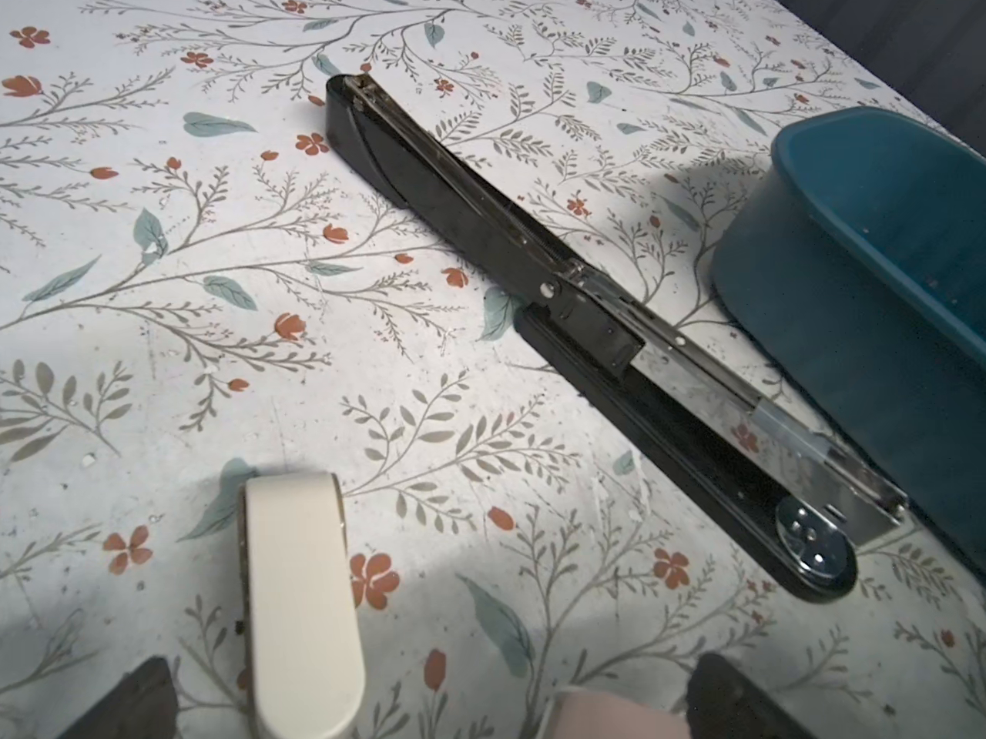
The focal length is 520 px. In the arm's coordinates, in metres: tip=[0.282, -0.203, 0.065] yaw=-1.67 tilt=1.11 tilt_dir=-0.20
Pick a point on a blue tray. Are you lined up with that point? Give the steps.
Blue tray: at (971, 290)
Where the gripper would land if lowered vertically: (382, 724)
Error right in the image ≈ 0.326 m
Error up in the image ≈ 0.199 m
Image right, in the arm's axes = (cos(yaw), sin(yaw)) = (cos(-1.67), sin(-1.67)) = (-0.099, -0.995)
Image up, in the arm's axes = (-sin(yaw), cos(yaw)) = (0.995, -0.099)
Move = error right × image right + error up × image up = 0.326 × (-0.099, -0.995) + 0.199 × (0.995, -0.099) = (0.166, -0.344) m
Goal = tip + move = (0.282, -0.203) + (0.166, -0.344) = (0.448, -0.547) m
Distance to move = √(0.166² + (-0.344)²) = 0.382 m
Lined up (within 0.02 m)? 0.382 ≥ 0.02, so no
